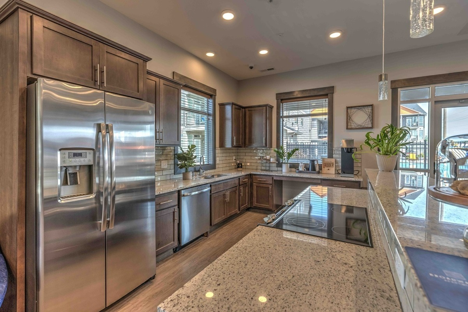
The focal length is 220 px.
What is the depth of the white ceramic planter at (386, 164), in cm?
240.4
